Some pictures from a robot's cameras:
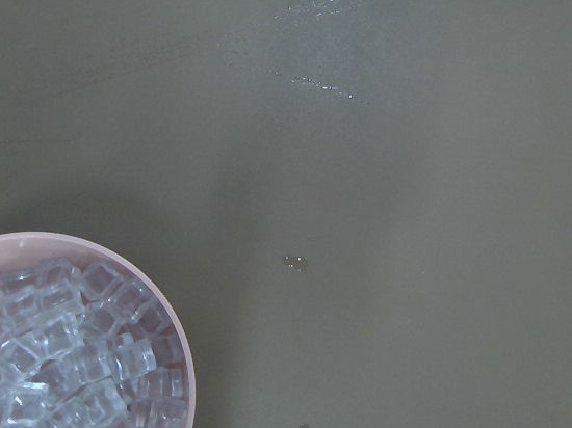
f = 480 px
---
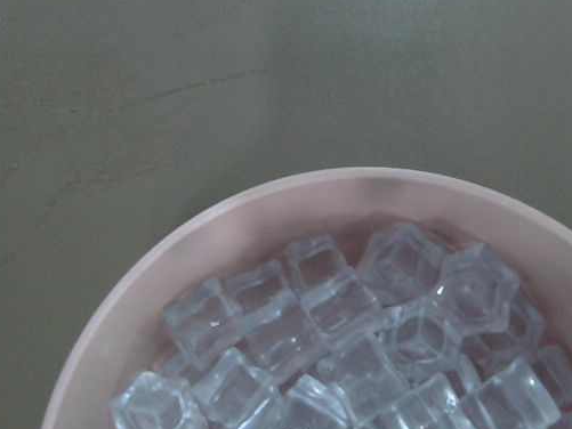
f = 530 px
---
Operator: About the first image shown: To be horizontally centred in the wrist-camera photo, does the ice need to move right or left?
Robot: right
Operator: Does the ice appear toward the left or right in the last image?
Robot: right
